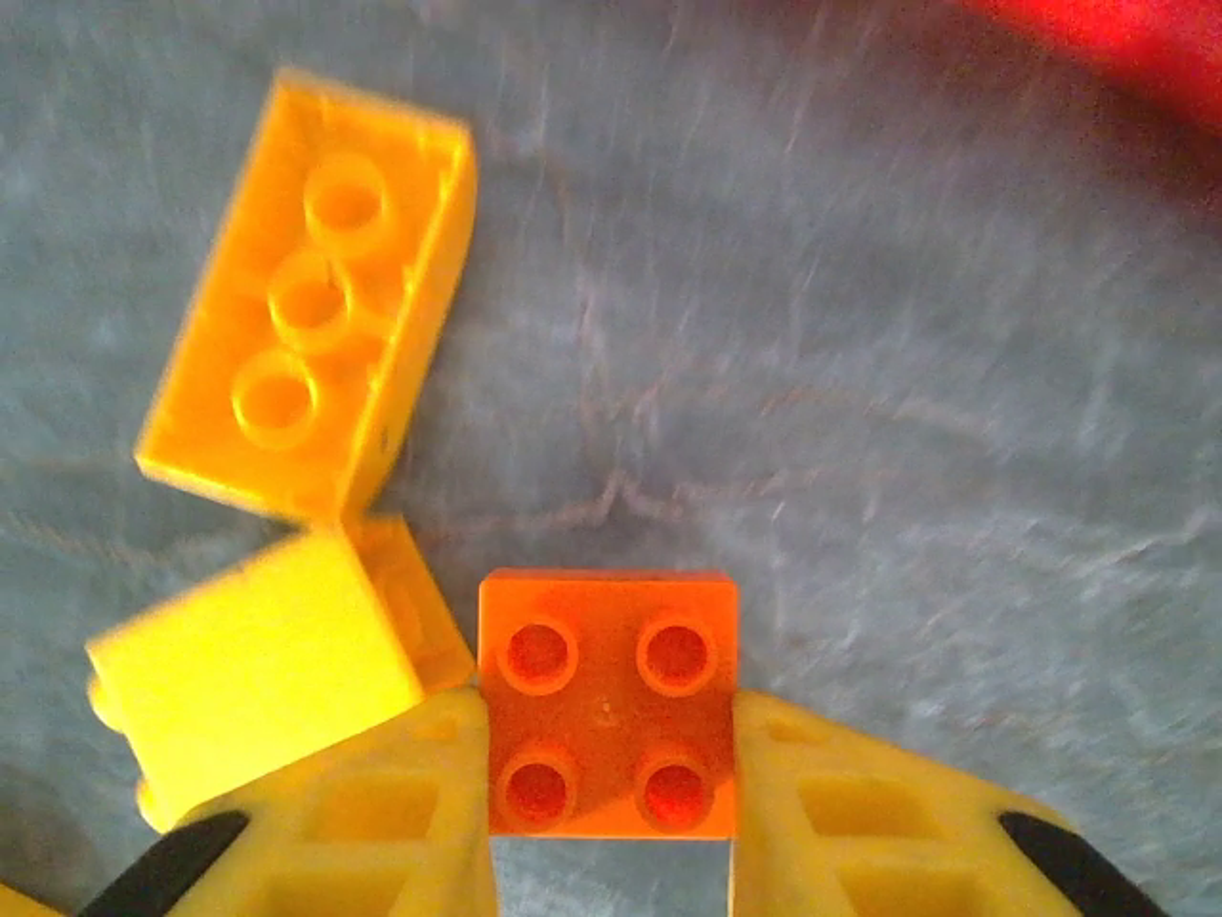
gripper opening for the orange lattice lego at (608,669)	1.1 inches
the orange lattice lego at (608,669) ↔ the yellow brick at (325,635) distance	1.6 inches
